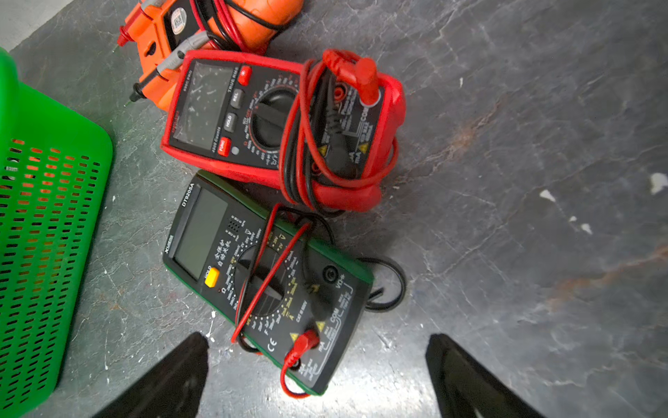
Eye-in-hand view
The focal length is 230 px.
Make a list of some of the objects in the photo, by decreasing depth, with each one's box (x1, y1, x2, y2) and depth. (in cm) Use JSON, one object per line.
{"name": "orange multimeter", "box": [117, 0, 303, 110], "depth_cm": 20.6}
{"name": "green multimeter", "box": [163, 171, 374, 395], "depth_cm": 18.0}
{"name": "red multimeter", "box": [161, 50, 406, 211], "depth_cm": 15.6}

